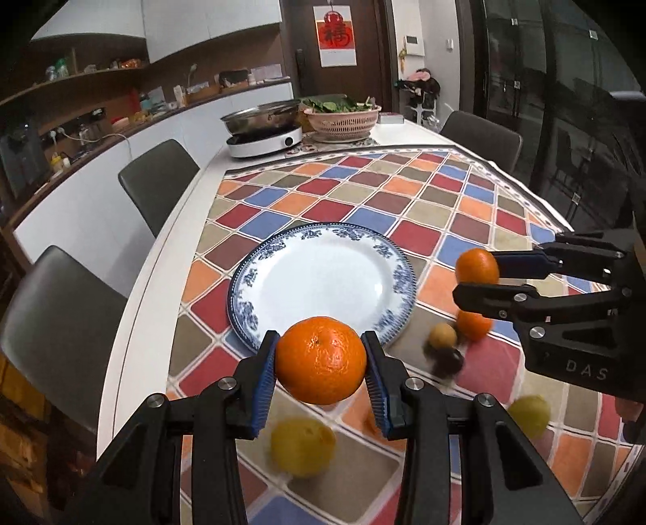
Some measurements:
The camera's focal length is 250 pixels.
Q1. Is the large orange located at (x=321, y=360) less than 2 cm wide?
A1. no

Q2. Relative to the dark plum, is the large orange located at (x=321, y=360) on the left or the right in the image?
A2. left

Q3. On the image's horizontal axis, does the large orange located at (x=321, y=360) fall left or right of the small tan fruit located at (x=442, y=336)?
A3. left

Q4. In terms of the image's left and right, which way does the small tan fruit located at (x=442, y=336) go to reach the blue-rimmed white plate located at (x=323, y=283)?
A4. left

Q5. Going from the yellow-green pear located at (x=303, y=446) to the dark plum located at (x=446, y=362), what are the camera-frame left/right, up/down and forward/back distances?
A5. right: 12.1 cm, up: 3.8 cm and forward: 5.1 cm

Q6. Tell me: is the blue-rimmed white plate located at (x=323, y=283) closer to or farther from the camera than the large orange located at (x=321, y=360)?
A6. farther

